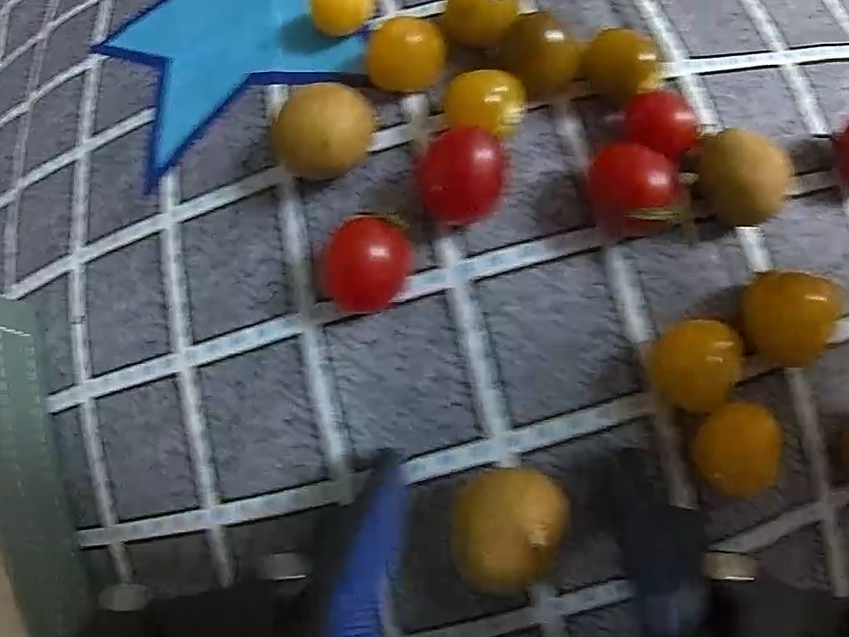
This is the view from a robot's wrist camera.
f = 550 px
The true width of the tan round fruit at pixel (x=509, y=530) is 2.3 centimetres.
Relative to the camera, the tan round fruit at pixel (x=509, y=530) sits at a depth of 10.0 centimetres.
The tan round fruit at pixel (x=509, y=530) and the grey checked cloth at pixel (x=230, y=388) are 8.1 centimetres apart.
